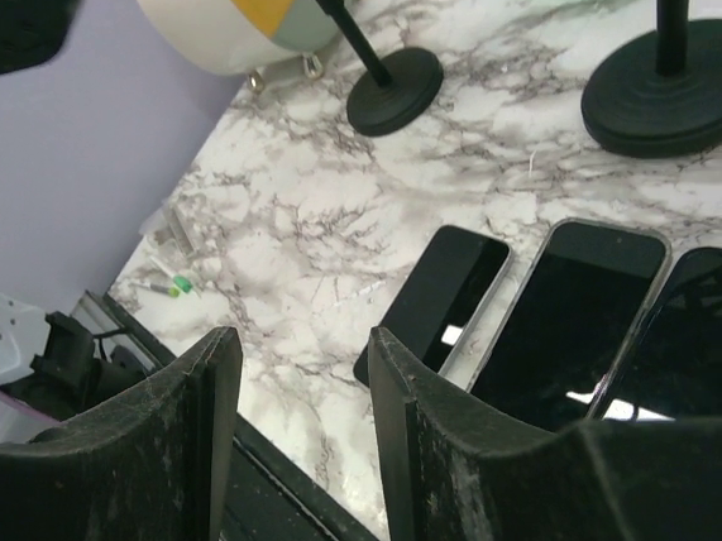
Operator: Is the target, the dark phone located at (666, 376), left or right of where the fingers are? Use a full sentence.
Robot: To grasp the dark phone located at (666, 376), the jaws have to slide right.
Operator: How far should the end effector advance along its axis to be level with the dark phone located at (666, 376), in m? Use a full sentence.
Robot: To be level with the dark phone located at (666, 376), the gripper must still advance 0.047 metres.
